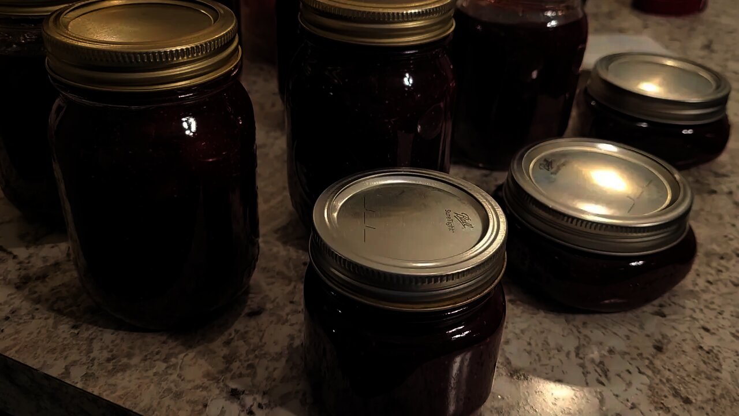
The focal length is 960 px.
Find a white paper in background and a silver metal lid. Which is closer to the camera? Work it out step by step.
White paper in background: pixel (619, 47), depth ≈ 65.4 cm
Silver metal lid: pixel (409, 239), depth ≈ 34.8 cm
Compare the depths: 34.8 < 65.4
Closer to the camera: silver metal lid
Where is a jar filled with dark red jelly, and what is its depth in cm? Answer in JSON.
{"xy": [404, 295], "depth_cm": 32.9}
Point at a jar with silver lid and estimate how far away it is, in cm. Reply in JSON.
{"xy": [596, 223], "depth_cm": 40.1}
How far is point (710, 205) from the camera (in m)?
0.51
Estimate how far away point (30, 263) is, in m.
0.43
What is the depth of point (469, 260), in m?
0.34
